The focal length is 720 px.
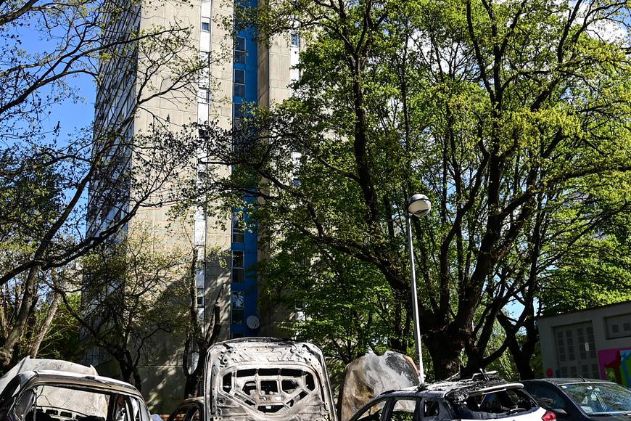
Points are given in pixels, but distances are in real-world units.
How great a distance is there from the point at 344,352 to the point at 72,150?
15.8 metres

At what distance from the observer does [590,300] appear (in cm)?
2697

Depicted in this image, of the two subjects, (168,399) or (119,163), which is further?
(168,399)

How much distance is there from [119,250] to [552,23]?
74.4 feet

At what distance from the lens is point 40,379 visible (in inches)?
312

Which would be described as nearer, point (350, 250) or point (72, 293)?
point (350, 250)

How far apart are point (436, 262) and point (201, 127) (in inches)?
388

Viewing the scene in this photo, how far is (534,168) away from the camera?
17.4 m

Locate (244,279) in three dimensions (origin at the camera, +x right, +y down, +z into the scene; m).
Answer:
(-4.88, 4.66, 49.57)

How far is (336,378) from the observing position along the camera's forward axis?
94.9 ft

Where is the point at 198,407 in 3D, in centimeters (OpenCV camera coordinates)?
(-162, 269, 1009)

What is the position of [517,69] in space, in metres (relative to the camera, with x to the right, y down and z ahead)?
(5.33, -3.75, 18.86)

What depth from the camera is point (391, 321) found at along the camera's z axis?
28.1 m

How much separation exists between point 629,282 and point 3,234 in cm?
2113

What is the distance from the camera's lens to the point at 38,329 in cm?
3016

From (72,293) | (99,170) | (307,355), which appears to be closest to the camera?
(307,355)

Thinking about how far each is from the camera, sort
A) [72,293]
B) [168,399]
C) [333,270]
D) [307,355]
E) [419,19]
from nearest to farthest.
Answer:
[307,355] < [419,19] < [333,270] < [72,293] < [168,399]

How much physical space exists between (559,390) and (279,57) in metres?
43.3

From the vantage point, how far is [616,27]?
17283mm

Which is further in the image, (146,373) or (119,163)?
(146,373)

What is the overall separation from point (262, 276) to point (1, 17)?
63.5ft

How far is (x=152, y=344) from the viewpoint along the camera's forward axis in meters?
43.6

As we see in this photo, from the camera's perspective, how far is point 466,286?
18.8 meters
